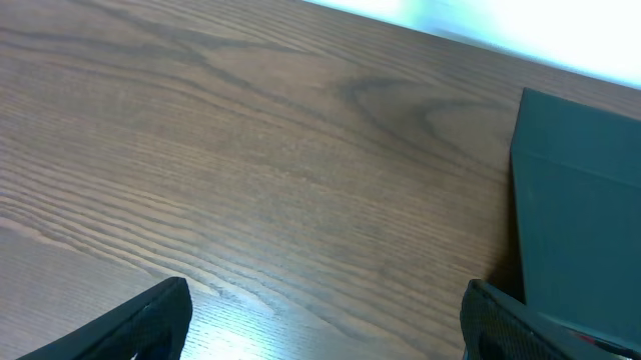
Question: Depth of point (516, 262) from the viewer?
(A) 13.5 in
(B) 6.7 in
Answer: A

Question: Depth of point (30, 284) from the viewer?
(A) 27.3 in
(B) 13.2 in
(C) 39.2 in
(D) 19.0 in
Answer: B

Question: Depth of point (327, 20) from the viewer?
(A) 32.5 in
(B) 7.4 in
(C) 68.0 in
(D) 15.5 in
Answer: D

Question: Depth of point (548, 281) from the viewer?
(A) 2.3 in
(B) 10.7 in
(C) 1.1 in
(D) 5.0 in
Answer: B

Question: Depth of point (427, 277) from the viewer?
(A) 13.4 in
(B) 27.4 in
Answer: A

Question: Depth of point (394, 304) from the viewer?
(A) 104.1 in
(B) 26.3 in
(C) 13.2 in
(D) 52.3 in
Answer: C

